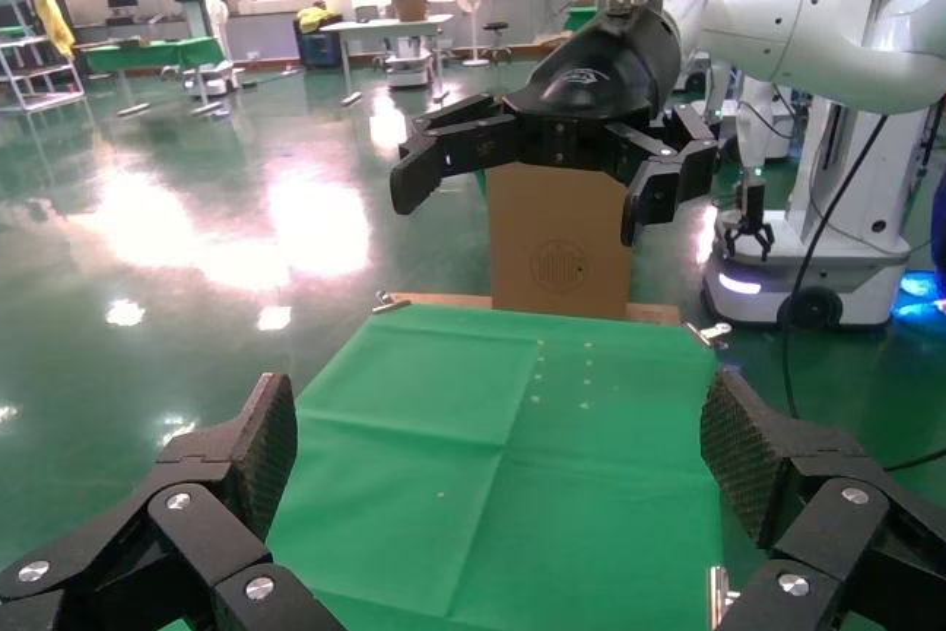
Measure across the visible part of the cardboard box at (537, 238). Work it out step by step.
Physical size ≈ 39.7 cm
Edge pixels: (490, 235), (623, 245)
Apparent size = √((623 − 490)² + (245 − 235)²) = 133 px
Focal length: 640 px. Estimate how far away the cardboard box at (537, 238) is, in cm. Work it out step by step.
Distance = focal length × physical size ÷ apparent size = 640 × 39.7 ÷ 133 = 191.0 cm
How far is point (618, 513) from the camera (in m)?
0.76
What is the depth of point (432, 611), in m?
0.66
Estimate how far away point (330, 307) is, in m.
3.01
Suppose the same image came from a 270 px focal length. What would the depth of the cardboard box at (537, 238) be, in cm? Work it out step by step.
Distance = focal length × physical size ÷ apparent size = 270 × 39.7 ÷ 133 = 80.6 cm
